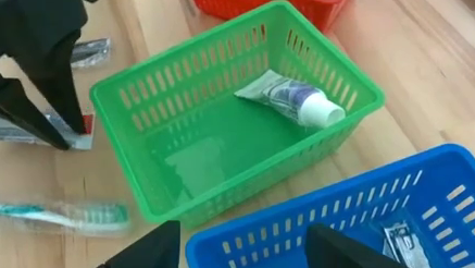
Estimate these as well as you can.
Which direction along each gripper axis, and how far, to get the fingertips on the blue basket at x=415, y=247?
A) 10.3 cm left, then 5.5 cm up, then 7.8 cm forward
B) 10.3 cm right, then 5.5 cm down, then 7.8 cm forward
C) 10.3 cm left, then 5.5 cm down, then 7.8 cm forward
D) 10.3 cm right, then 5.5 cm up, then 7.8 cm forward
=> B
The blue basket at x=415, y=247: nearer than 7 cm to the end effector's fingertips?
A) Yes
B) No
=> B
